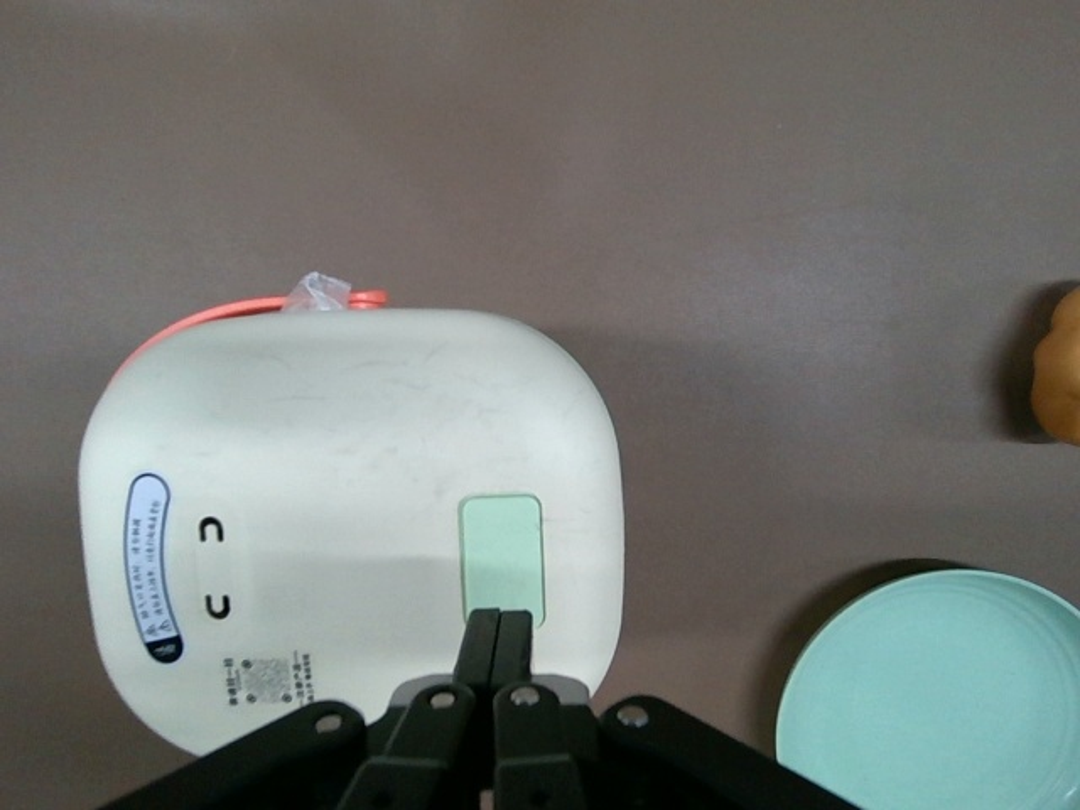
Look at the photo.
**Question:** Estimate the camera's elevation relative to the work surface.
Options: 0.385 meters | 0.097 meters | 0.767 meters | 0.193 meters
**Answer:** 0.385 meters

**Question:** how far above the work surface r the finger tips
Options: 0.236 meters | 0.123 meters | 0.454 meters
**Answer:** 0.236 meters

